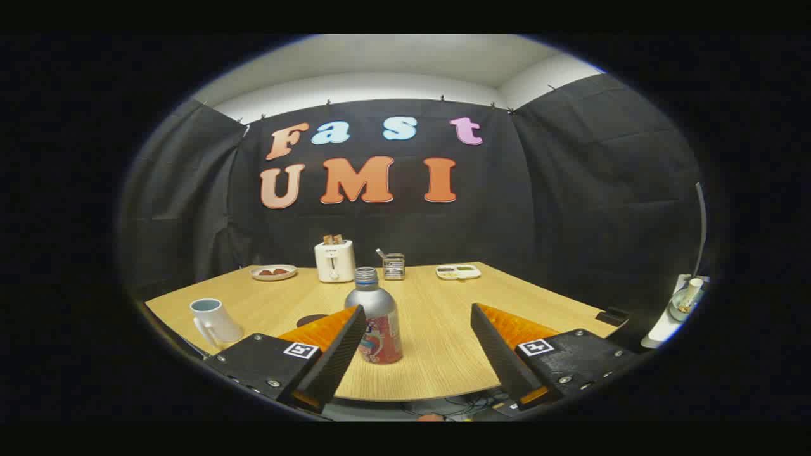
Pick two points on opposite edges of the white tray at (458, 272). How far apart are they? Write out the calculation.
Real size ~ 17.9 cm
Opposite edges: (436, 272), (481, 272)
Apparent size = 481 - 436 = 45 px
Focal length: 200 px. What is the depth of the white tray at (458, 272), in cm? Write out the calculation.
Distance = focal length * real size / apparent size = 200 * 17.9 / 45 = 79.6 cm
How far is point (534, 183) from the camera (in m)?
1.017
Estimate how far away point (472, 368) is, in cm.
22.5
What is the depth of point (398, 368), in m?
0.237
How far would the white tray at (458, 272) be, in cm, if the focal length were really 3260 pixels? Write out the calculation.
Distance = focal length * real size / apparent size = 3260 * 17.9 / 45 = 1296.8 cm
